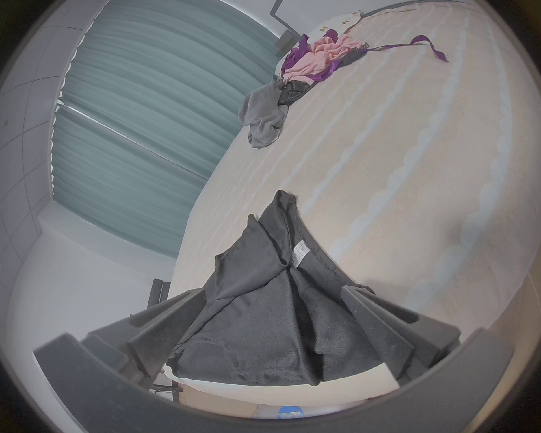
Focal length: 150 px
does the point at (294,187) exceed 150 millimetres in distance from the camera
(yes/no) yes
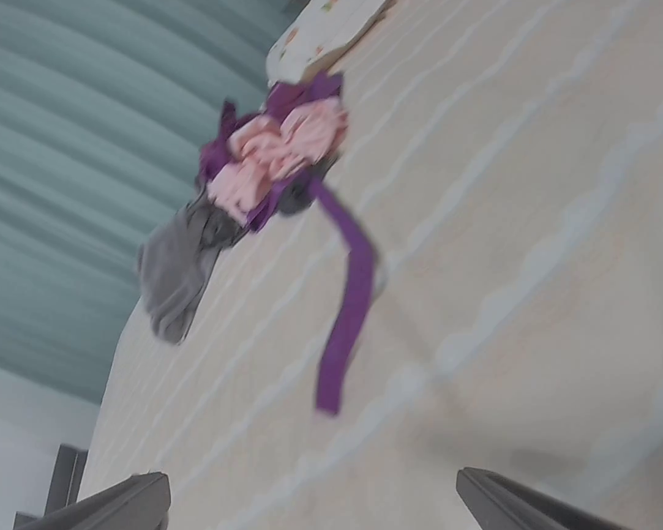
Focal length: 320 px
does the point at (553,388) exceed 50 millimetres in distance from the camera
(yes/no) yes
